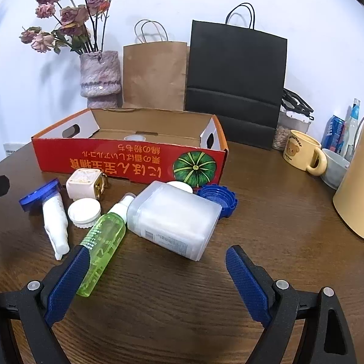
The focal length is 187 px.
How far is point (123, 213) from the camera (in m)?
0.19
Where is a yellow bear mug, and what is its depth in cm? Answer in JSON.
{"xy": [304, 155], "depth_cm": 33.6}
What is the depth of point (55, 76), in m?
0.57
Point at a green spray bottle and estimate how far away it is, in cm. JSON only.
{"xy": [104, 243], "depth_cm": 15.7}
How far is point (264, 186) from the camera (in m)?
0.29
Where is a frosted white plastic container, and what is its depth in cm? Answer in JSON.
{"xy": [173, 218], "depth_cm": 17.0}
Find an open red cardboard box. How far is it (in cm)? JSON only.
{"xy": [131, 165], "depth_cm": 25.9}
